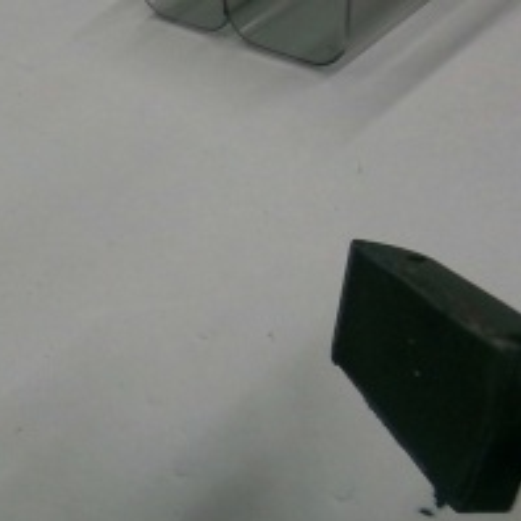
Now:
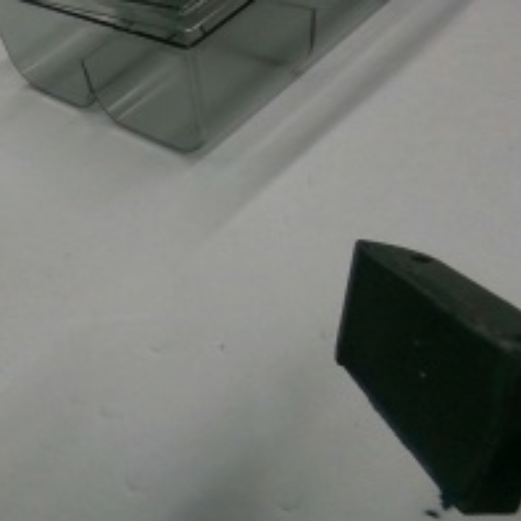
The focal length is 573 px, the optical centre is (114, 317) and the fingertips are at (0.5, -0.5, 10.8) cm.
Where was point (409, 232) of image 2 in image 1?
[466, 221]
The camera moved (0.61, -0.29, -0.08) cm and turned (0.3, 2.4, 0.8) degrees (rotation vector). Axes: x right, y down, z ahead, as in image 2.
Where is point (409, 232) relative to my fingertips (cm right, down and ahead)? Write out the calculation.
Match in image 1: (466, 221)
Lens distortion: small
Without the rotation = (466, 221) rotated by (-0.3, -2.4, -0.8) degrees = (432, 222)
Shift in x = 432 - 409 = 23 px
Pixels from centre = 432 - 114 = 318 px
Depth = (focal length × move right - pixels from centre × move ahead) / shift = (573 × 0.61 - 318 × (-0.08)) / 23 = (349.53 - (-25.44)) / 23 = 374.97 / 23 = 16.3 cm
Right of the camera = (x - centre x) × depth / focal length = (409 - 114) × 16.3 / 573 = 8.4 cm
Down from the camera = (y - centre y) × depth / focal length = (232 - 317) × 16.3 / 573 = -2.4 cm
Offset = (right, down, depth) - fingertips = (8.4, -2.4, 16.3) - (0.5, -0.5, 10.8) = (7.9, -1.9, 5.5) cm
Would the fingertips close on that exact spot? no
